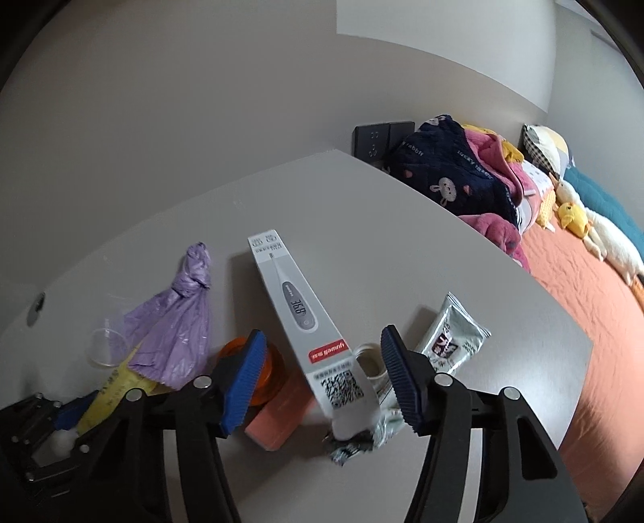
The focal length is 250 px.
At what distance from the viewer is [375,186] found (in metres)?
0.316

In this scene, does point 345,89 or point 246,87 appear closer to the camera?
point 246,87

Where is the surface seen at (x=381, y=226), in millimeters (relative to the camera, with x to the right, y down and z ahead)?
(62, -48, 259)

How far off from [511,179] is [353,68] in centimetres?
35.0

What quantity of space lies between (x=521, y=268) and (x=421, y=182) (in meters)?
0.256

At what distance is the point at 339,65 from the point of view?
0.965 ft

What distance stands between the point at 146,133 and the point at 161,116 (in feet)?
0.092

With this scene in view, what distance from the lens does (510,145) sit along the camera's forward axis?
1.753ft

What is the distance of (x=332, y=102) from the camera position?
340 mm

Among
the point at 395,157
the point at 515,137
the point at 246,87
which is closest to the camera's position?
the point at 246,87

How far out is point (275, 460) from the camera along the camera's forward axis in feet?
0.383

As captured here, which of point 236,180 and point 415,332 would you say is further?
point 236,180

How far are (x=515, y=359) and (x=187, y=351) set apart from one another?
0.260 m

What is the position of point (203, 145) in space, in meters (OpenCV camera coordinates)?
(-0.164, -0.169, 0.276)

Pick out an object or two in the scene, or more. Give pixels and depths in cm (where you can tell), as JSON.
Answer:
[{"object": "orange lid", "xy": [269, 374], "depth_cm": 12.7}, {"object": "clear plastic cup", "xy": [106, 346]}, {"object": "white thermometer box", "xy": [298, 322], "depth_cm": 13.4}, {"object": "pink box", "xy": [277, 419], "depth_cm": 12.0}, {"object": "knotted purple bag", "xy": [173, 326], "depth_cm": 16.7}, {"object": "silver-green packet", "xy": [455, 342], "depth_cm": 15.7}]

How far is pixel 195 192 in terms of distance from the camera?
1.029ft

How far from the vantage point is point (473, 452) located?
10.9 centimetres

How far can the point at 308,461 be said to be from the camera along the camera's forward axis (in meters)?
0.117
